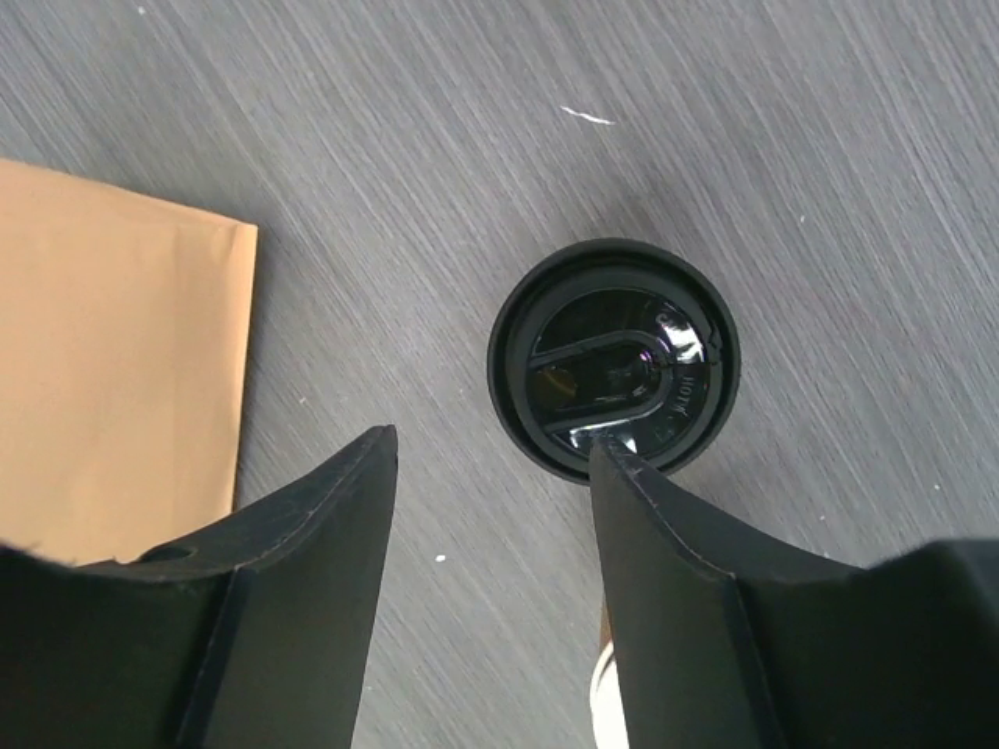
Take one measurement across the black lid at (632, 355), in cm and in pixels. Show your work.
Actual size ≈ 8.6 cm
Edges: (489, 372), (737, 343)
Apparent size = √((737 − 489)² + (372 − 343)²) = 250 px
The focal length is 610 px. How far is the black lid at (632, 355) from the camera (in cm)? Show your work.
Distance from the camera = focal length × actual size ÷ apparent size = 610 × 8.6 ÷ 250 = 21.0 cm
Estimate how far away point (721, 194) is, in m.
0.29
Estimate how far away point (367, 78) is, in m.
0.29
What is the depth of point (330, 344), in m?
0.32
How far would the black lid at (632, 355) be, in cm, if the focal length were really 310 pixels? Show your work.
Distance from the camera = focal length × actual size ÷ apparent size = 310 × 8.6 ÷ 250 = 10.7 cm
